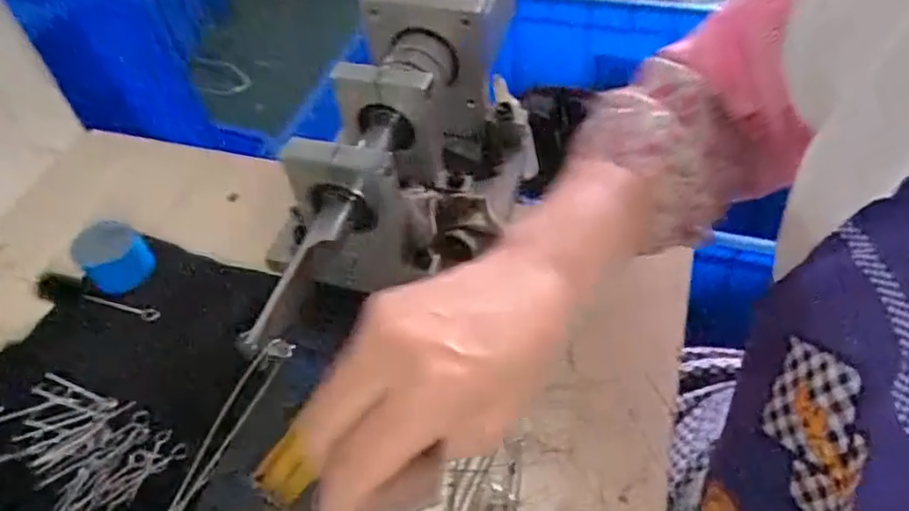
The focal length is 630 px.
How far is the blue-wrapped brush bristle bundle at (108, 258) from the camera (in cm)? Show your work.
Opposite edges: (90, 225), (137, 287)
Physical span ≈ 6.2 cm
Span in the image = √((137 - 90)² + (287 - 225)²) = 78 px
Distance = focal length × physical span / span in the image = 630 × 6.2 / 78 = 50.1 cm
